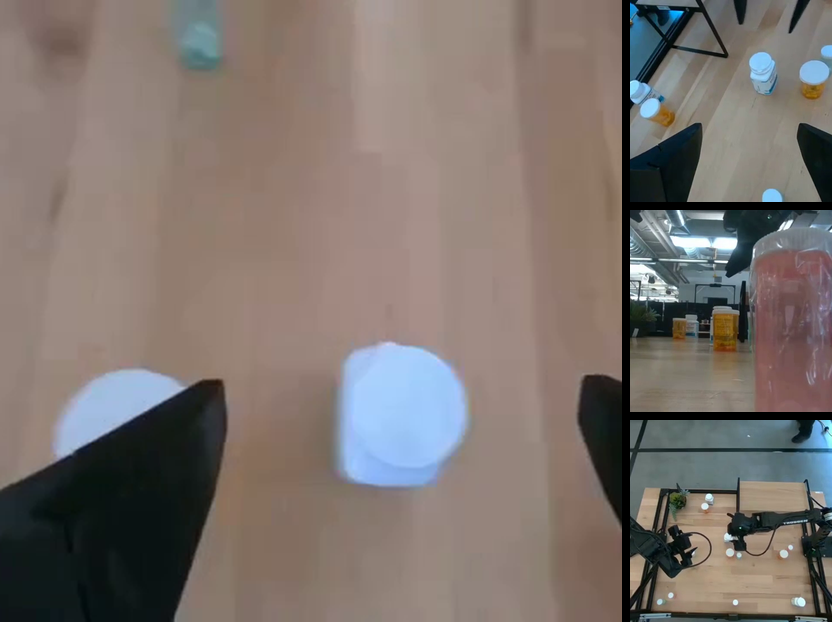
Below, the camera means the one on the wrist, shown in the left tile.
Query: How much should the hand move in the plane at right angles to the fingers to point right at the small greenish bottle near (199, 35)? Answer in a sentence.
Result: Shift 3.6 inches left and 3.4 inches up.
Query: What is the distance that the fingertips are from the white-capped bottle near (403, 415)? Tell me briefly.
Result: About 2.7 inches.
Query: Would the gripper still be short of the small greenish bottle near (199, 35) after advancing 4 inches in the direction it points?
Result: yes
